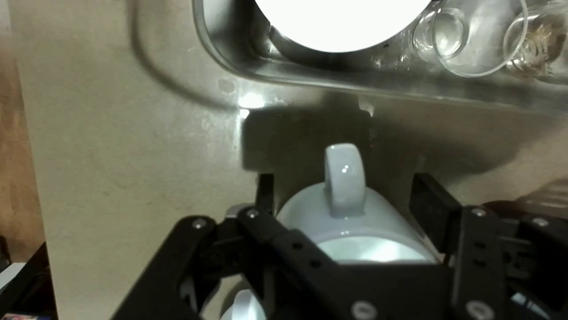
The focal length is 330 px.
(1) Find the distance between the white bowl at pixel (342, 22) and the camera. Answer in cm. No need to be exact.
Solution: 26 centimetres
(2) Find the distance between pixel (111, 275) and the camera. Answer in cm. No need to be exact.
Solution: 22 centimetres
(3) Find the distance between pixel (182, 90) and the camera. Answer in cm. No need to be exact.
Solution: 18 centimetres
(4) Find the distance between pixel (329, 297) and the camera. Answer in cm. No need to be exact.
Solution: 7 centimetres
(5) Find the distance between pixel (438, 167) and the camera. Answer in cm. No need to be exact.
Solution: 19 centimetres
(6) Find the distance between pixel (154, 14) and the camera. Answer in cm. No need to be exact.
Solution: 17 centimetres
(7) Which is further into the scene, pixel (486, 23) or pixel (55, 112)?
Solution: pixel (486, 23)
